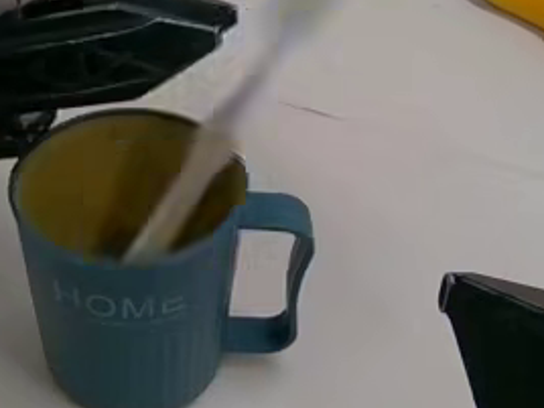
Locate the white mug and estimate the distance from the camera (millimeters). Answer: I don't see a white mug.
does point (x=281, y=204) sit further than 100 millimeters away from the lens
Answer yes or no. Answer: Yes
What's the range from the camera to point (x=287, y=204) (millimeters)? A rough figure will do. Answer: Approx. 280 millimeters
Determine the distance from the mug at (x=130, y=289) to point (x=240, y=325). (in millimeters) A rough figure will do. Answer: Approx. 76 millimeters
